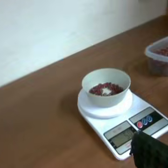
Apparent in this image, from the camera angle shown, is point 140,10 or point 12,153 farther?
point 140,10

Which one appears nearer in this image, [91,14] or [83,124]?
[83,124]

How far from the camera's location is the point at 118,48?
73.8cm

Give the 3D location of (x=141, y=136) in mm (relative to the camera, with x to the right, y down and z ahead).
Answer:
(34, 31, 95)

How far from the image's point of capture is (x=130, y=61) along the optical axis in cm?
62.5

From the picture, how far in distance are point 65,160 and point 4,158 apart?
0.500 ft

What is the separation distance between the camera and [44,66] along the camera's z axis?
0.690 meters

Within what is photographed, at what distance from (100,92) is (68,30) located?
0.389m

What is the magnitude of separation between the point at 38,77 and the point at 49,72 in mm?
55

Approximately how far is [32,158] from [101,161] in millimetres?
155

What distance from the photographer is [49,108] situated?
0.463 m

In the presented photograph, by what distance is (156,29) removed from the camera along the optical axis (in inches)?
33.40

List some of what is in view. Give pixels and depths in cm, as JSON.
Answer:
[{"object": "scale", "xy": [126, 122], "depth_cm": 36.6}]

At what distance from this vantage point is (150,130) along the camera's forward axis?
350 mm

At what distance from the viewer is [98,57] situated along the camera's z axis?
69.3cm

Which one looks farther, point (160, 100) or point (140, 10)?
point (140, 10)

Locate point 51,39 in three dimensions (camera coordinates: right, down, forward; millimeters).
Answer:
(-144, -197, 656)

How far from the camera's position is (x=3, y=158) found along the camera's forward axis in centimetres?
34.2
